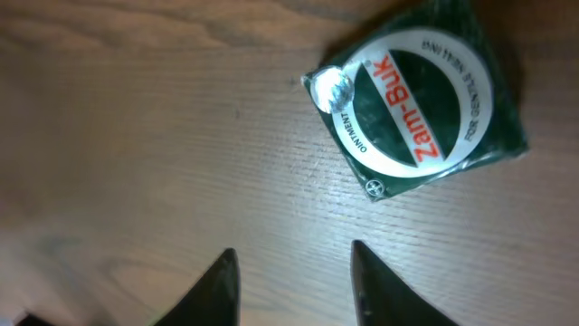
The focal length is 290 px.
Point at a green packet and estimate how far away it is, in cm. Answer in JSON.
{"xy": [411, 94], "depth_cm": 10.0}
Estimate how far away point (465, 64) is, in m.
0.09
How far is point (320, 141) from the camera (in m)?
0.15
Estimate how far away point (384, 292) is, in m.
0.06
